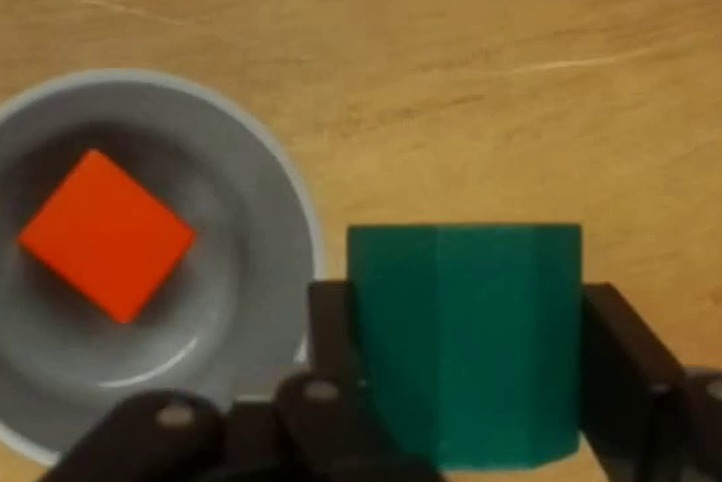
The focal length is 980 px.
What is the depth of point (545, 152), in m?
0.300
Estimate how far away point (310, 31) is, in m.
0.281
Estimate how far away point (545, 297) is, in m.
0.154
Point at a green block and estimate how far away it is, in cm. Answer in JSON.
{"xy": [467, 349], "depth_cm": 15.4}
